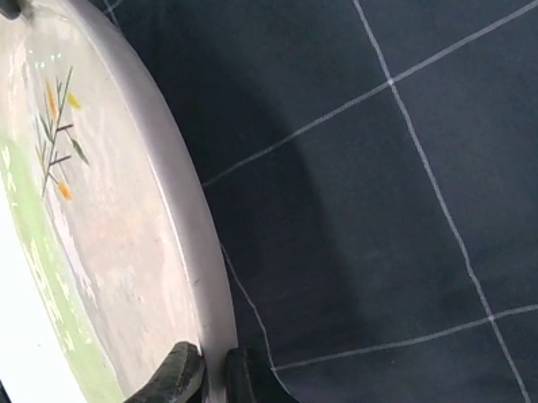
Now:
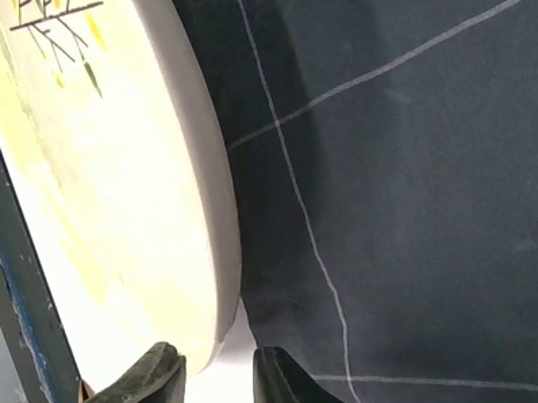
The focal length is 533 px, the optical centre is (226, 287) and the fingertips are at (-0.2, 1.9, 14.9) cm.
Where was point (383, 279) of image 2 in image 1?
[288, 292]
